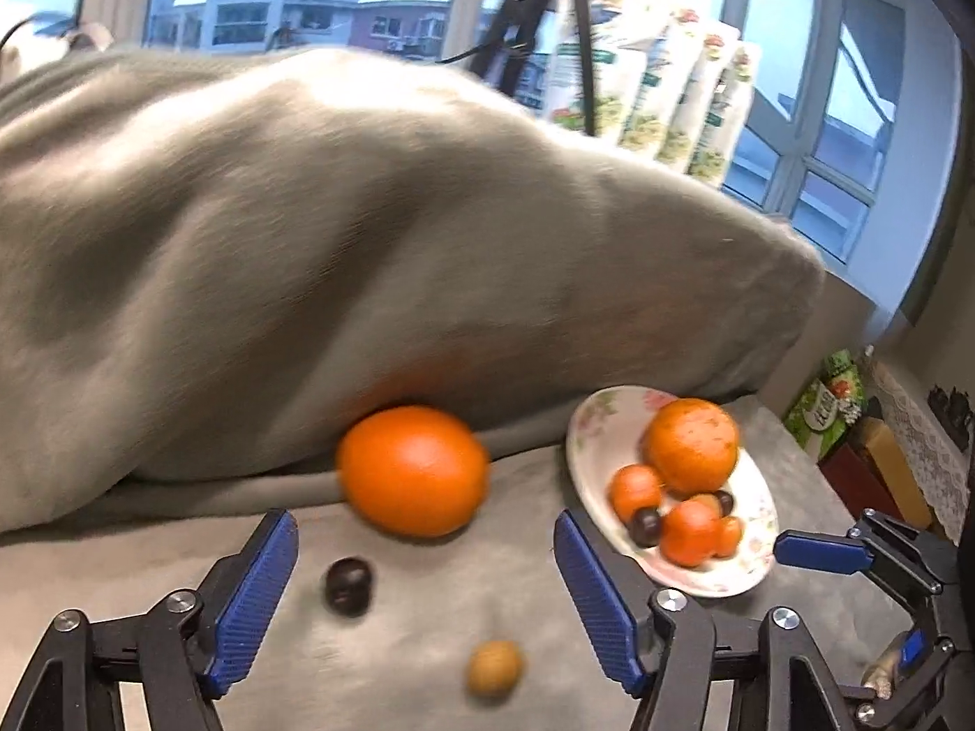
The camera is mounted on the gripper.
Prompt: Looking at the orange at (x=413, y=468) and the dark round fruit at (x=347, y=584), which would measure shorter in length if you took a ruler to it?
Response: The dark round fruit

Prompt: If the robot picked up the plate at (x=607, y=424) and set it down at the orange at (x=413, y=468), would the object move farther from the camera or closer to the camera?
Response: Closer

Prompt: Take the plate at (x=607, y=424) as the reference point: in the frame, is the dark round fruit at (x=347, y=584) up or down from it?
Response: Down

